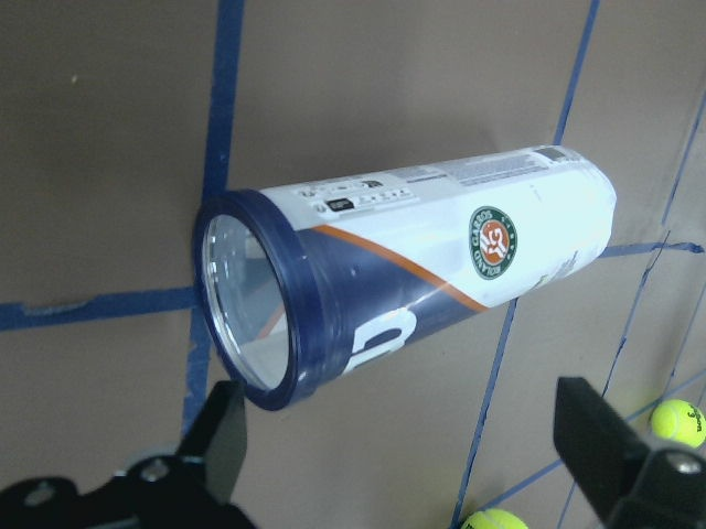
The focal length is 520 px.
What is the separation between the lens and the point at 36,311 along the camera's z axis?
176 millimetres

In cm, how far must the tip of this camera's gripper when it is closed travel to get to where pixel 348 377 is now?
13.5

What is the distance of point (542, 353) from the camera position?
1.440 feet

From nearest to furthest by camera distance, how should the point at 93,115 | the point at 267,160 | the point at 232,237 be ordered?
the point at 93,115
the point at 232,237
the point at 267,160

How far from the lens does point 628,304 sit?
532 mm

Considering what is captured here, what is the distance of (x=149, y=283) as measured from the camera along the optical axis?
19.9cm

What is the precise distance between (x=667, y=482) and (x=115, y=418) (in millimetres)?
194

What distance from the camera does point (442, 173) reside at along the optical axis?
21.7 cm

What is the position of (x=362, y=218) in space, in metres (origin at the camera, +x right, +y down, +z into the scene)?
(0.000, -0.015, 0.177)

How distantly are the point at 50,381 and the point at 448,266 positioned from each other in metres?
0.152

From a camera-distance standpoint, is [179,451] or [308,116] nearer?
[179,451]

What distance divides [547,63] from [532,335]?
21.0cm

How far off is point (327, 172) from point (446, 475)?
0.907 feet

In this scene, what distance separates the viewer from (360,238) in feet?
0.567

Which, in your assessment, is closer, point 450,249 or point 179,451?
point 179,451

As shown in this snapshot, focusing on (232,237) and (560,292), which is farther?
(560,292)

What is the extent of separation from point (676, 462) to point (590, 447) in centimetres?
2.5

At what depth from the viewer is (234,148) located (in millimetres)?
203

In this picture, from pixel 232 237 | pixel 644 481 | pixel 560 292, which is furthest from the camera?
pixel 560 292

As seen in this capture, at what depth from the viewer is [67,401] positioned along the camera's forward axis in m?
0.193

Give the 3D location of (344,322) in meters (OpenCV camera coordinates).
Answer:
(-0.006, 0.019, 0.164)

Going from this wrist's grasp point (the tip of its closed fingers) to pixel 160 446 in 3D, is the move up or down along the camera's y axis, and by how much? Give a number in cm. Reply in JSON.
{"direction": "down", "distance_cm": 4.0}

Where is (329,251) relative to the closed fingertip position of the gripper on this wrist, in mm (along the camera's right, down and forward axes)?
(-22, -42, 5)

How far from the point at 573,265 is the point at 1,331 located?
24.6cm

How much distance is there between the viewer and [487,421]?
0.415m

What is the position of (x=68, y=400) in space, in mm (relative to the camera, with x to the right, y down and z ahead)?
(-110, 52, 193)

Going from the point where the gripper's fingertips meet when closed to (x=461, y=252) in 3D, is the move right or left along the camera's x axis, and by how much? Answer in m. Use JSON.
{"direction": "right", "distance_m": 0.027}
